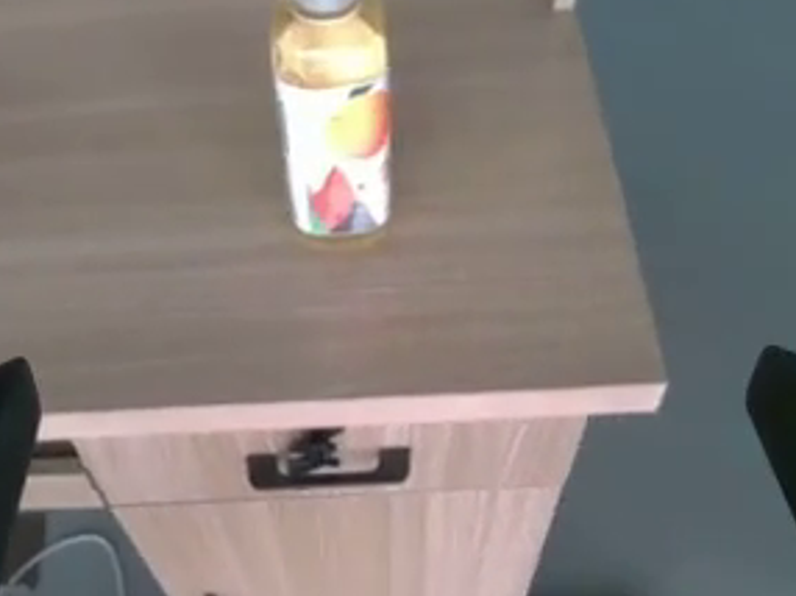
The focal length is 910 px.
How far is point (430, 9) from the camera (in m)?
0.691
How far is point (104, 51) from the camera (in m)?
0.686
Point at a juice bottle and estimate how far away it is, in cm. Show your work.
Location: (329, 96)
Edge pixels: (278, 88), (389, 81)
Span in the image = √((389 − 278)² + (88 − 81)²) = 111 px
Real span ≈ 5.9 cm
Depth = focal length × real span / span in the image = 910 × 5.9 / 111 = 48.4 cm
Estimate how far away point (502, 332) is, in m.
0.540
